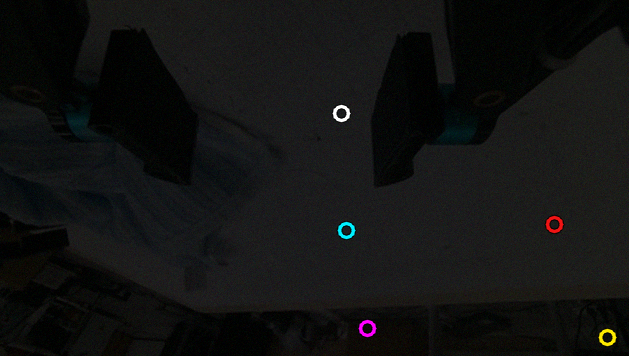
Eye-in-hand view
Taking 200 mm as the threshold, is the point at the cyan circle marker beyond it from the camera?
yep

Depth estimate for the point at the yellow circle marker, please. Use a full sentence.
The camera sees the point at the yellow circle marker at a depth of 1612 mm.

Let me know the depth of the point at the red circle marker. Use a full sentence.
The range from the camera to the point at the red circle marker is 226 mm.

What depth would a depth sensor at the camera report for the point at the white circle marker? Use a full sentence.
As far as I can tell, the point at the white circle marker is 191 mm from the camera.

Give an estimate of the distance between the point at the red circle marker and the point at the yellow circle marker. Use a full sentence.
In the real scene, the point at the red circle marker and the point at the yellow circle marker are separated by 2052 mm, point to point.

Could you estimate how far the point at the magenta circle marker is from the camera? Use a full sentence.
The point at the magenta circle marker sits 2370 mm from the camera.

